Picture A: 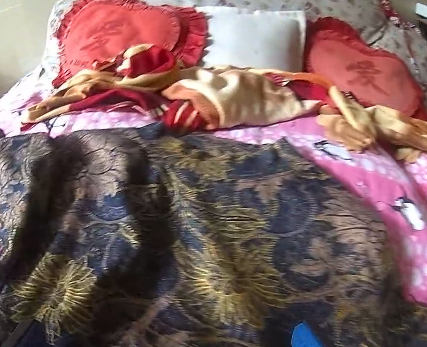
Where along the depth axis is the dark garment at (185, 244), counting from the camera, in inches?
10.0
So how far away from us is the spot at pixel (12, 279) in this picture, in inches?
8.3
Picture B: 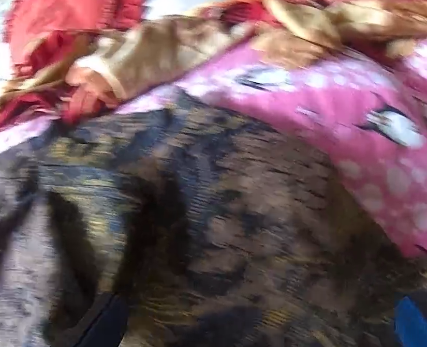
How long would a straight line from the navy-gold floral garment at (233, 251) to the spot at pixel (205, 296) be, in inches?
1.3
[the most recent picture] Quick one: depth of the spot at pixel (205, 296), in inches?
7.1
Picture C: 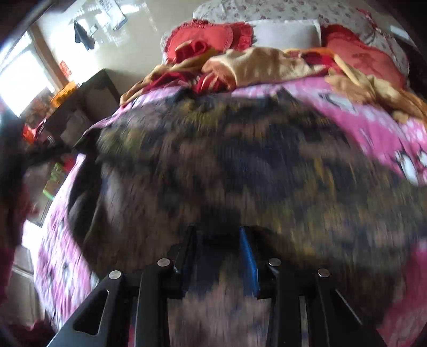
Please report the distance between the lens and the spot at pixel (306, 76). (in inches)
7.5
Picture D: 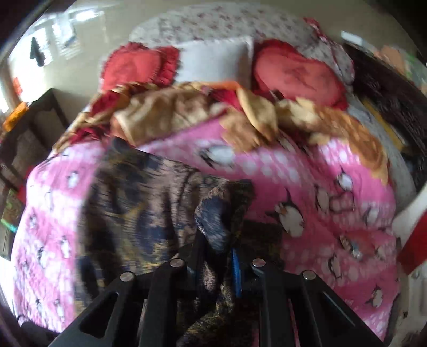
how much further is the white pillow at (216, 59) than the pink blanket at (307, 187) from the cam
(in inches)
10.0
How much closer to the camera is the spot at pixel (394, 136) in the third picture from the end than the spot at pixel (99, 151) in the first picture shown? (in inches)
3.2
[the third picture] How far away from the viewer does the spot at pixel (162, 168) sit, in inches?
6.5
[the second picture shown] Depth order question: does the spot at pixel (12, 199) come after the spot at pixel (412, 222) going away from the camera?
Yes.
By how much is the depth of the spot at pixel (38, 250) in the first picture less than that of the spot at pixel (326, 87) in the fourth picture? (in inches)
7.4
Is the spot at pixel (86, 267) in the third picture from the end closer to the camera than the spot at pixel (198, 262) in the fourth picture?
No.
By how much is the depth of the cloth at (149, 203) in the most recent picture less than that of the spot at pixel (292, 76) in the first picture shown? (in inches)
12.5
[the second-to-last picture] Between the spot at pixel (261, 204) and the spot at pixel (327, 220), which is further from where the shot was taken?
spot at pixel (261, 204)
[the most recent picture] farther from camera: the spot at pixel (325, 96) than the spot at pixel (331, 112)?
Yes.
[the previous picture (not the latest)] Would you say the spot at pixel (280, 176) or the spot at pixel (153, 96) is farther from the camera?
spot at pixel (153, 96)
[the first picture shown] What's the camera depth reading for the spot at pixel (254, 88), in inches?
16.1
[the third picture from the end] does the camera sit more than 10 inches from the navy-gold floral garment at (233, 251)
No.
